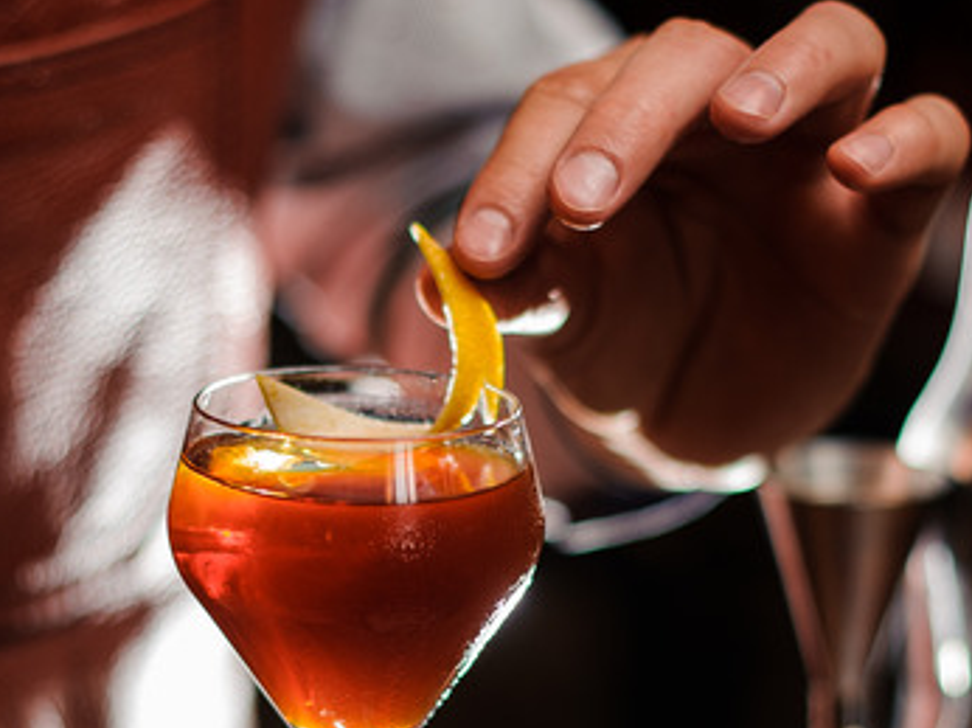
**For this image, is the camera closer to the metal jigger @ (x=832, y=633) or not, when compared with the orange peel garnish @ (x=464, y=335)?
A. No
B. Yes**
A

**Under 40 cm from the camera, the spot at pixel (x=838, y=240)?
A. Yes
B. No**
B

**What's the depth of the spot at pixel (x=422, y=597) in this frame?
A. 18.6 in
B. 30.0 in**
B

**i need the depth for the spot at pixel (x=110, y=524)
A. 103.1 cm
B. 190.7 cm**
A

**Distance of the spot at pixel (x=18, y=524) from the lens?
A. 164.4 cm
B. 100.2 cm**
B

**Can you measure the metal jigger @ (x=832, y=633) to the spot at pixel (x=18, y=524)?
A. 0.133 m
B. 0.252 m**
B

